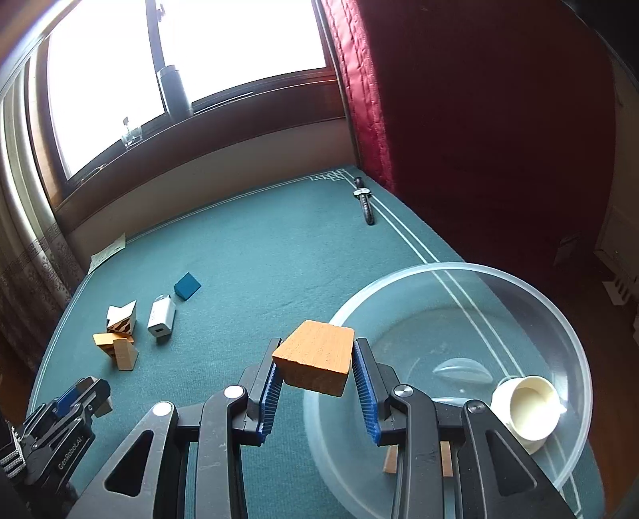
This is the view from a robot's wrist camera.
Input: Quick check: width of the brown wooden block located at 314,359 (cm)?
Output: 3.1cm
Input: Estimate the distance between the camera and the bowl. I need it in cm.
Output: 19.4cm
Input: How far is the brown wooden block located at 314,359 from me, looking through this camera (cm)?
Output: 9.6cm
